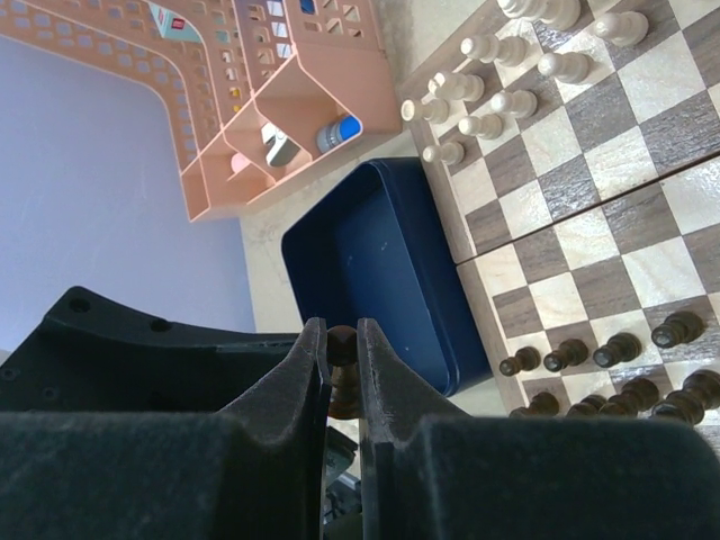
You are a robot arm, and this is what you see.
Q1. What's the camera's distance to point (582, 199)? Reply in plain English.
A1. Seen from the camera, point (582, 199) lies at a depth of 27.1 cm.

Q2. I want to know how far point (587, 399) is from the camera. Reply in plain English.
A2. In camera coordinates, point (587, 399) has a depth of 28.3 cm.

Q3. how far past point (442, 36) is point (150, 28), depth-wise
Reply in plain English.
A3. Behind point (442, 36), at a greater camera distance, sits point (150, 28), by 17.8 cm.

Q4. Which is closer to the camera if you compare point (491, 200) and point (657, 34)? Reply in plain English.
A4. Point (491, 200) and point (657, 34) differ in depth, and the closer of them is point (657, 34).

